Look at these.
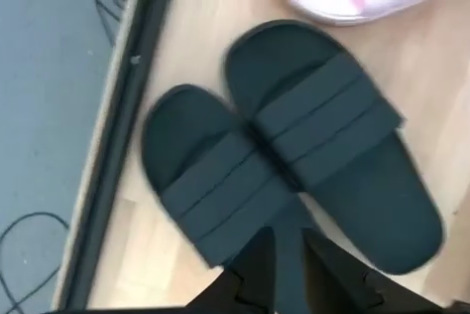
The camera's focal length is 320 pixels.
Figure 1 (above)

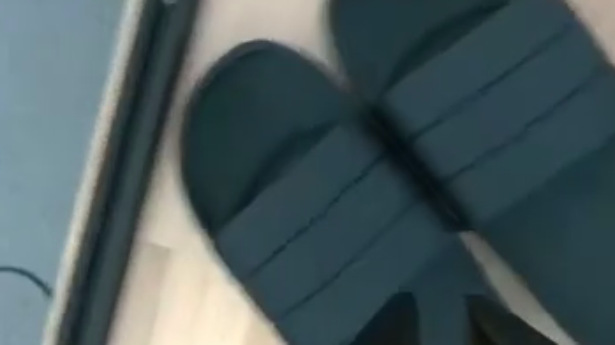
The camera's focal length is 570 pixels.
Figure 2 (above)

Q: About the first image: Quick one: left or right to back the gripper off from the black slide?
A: left
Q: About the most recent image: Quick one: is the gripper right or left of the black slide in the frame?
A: left
